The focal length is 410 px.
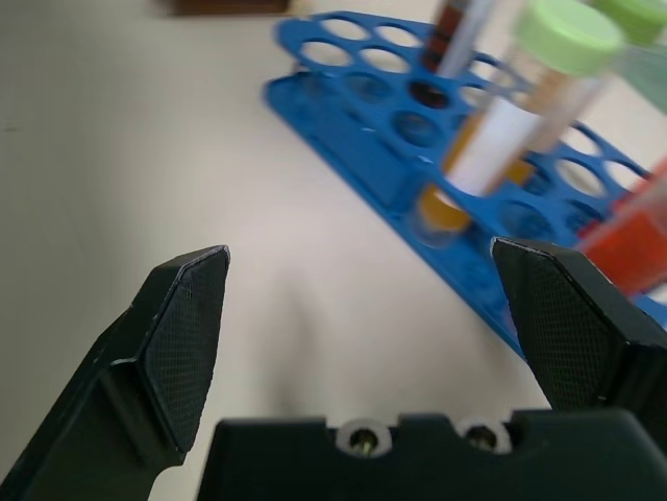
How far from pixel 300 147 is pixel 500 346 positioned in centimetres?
15.0

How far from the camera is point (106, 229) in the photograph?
0.176 m

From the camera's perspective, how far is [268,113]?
24.7 centimetres

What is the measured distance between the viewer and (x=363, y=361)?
17.3 centimetres

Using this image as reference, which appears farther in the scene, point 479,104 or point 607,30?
point 479,104

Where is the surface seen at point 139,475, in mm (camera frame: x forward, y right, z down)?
(64, -30, 36)

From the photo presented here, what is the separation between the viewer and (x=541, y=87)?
0.145 m

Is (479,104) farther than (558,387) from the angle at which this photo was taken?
Yes

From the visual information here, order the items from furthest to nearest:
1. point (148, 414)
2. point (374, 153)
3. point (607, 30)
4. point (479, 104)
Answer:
point (374, 153) > point (479, 104) > point (607, 30) > point (148, 414)

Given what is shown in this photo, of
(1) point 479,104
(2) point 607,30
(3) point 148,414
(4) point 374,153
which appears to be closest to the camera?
(3) point 148,414

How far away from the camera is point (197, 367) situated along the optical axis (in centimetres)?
7.9

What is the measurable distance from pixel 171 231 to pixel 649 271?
0.191m

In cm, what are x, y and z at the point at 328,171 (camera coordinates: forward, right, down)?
(23.3, 0.0, -4.4)

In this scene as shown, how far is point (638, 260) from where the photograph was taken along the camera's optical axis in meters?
0.148

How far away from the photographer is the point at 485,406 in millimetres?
176

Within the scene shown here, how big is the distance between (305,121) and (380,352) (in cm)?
14.1

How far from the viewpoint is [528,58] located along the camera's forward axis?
0.142 metres

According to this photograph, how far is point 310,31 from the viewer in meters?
0.230

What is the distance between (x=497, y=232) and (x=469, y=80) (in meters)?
0.115

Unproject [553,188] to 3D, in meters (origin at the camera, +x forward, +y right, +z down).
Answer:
(0.206, 0.113, -0.030)

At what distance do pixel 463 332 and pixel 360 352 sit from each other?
55mm

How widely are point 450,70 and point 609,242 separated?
0.441ft
